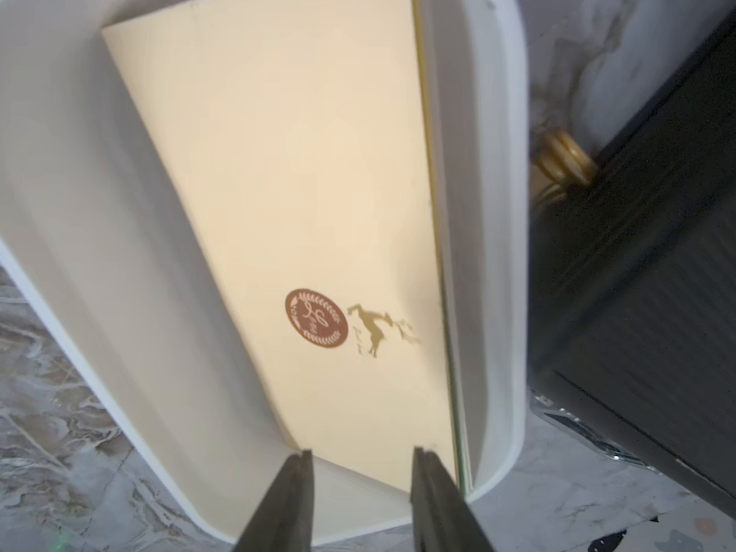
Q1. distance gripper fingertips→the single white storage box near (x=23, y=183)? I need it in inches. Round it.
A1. 5

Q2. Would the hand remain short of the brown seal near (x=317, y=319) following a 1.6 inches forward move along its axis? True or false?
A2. true

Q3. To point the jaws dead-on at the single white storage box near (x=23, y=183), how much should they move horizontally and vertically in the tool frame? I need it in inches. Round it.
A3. 4 left and 2 up

